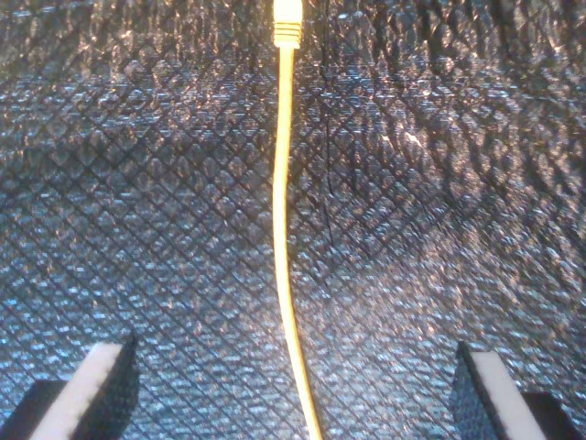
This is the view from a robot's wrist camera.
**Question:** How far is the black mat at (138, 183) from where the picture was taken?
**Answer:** 26.2 cm

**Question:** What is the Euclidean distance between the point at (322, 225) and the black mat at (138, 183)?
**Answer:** 8.9 cm

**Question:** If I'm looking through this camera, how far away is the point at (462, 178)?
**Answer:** 25.8 cm

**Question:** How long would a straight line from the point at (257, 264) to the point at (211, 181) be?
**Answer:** 4.5 cm

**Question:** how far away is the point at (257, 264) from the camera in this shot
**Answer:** 26.8 cm

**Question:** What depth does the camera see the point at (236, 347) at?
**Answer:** 27.6 cm

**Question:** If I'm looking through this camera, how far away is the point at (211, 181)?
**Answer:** 26.1 cm

